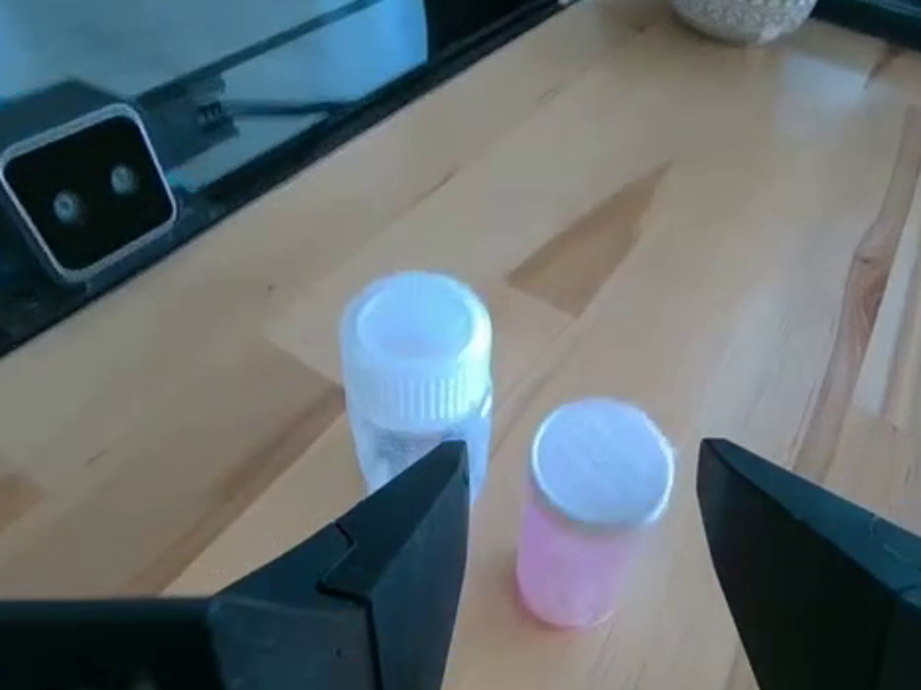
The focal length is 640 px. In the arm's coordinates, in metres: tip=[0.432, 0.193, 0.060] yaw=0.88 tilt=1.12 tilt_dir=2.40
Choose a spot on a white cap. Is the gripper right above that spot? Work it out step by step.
White cap: pixel (590, 509)
Spot straight below the gripper: (591, 480)
Offset right in the picture: about -0.001 m
Offset up in the picture: about -0.006 m
Picture right, in the arm's axes = (cos(yaw), sin(yaw)) = (cos(0.88), sin(0.88)) = (0.637, 0.771)
Picture up, in the arm's axes = (-sin(yaw), cos(yaw)) = (-0.771, 0.637)
Move = offset right * picture right + offset up * picture up = -0.001 * (0.637, 0.771) + (-0.006) * (-0.771, 0.637) = (0.004, -0.005) m
New position = tip + move = (0.432, 0.193) + (0.004, -0.005) = (0.436, 0.188) m
Distance to move = sqrt(0.004^2 + (-0.005)^2) = 0.006 m
Lined up (within 0.02 m)? 0.006 < 0.02, so yes
